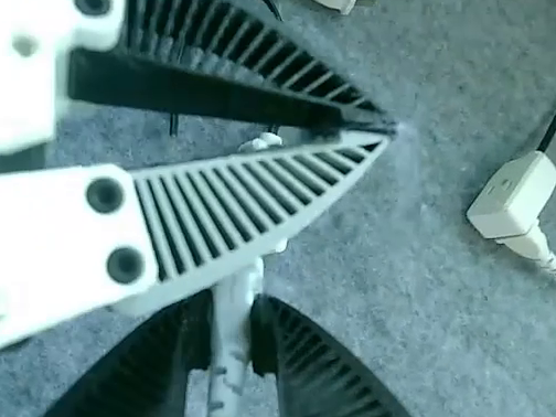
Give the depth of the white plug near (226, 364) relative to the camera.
The depth is 11.4 centimeters.
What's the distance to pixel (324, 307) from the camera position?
24.3 centimeters, roughly.
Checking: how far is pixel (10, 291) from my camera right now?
It's roughly 7.3 centimeters from the lens.
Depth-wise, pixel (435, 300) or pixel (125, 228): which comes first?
Should be pixel (125, 228).
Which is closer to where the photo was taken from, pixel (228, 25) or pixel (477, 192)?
Pixel (228, 25) is in front.
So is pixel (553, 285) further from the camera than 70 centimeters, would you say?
no
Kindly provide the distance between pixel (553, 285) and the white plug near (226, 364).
It's about 24.4 centimeters.
